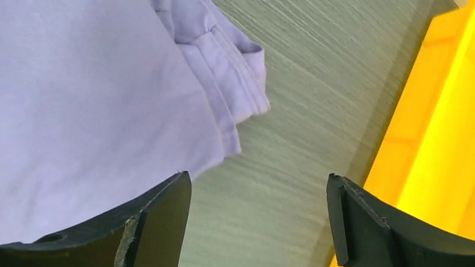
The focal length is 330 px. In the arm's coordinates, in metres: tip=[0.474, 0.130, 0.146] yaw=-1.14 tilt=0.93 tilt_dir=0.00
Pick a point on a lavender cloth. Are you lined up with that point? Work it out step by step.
Lavender cloth: at (129, 80)
Where the gripper would land if it went straight down: (200, 164)
Error right in the picture ≈ -0.044 m
Error up in the picture ≈ 0.055 m
Picture right, in the arm's axes = (cos(yaw), sin(yaw)) = (cos(-1.14), sin(-1.14)) = (0.418, -0.909)
Picture up, in the arm's axes = (-sin(yaw), cos(yaw)) = (0.909, 0.418)
Move = error right · picture right + error up · picture up = -0.044 · (0.418, -0.909) + 0.055 · (0.909, 0.418) = (0.032, 0.063) m
Goal = tip + move = (0.474, 0.130) + (0.032, 0.063) = (0.506, 0.193) m
Length of the move = √(0.032² + 0.063²) = 0.071 m
Lined up (within 0.02 m)? 0.071 ≥ 0.02, so no
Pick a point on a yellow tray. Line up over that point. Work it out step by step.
Yellow tray: at (451, 165)
Where the gripper would land if it went straight down: (200, 164)
Error right in the picture ≈ 0.374 m
Error up in the picture ≈ -0.026 m
Picture right, in the arm's axes = (cos(yaw), sin(yaw)) = (cos(-1.14), sin(-1.14)) = (0.418, -0.909)
Picture up, in the arm's axes = (-sin(yaw), cos(yaw)) = (0.909, 0.418)
Move = error right · picture right + error up · picture up = 0.374 · (0.418, -0.909) + (-0.026) · (0.909, 0.418) = (0.133, -0.351) m
Goal = tip + move = (0.474, 0.130) + (0.133, -0.351) = (0.607, -0.221) m
Length of the move = √(0.133² + (-0.351)²) = 0.375 m
Lined up to begin with (within 0.02 m)? 0.375 ≥ 0.02, so no
